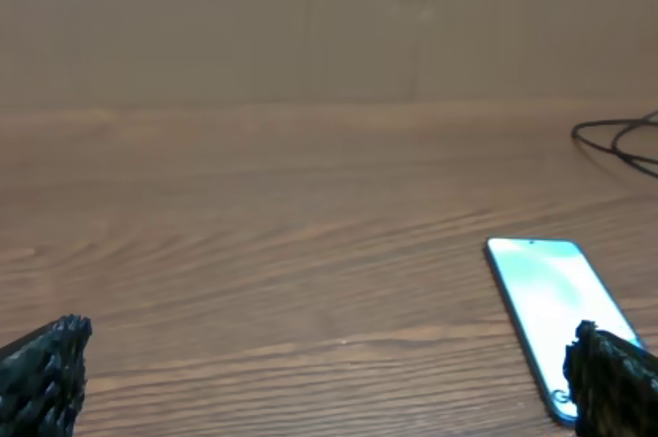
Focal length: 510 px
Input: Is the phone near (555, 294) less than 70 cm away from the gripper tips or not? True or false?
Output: true
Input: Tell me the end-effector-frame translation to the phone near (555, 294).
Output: right: 15.2 cm, down: 15.9 cm and forward: 20.7 cm
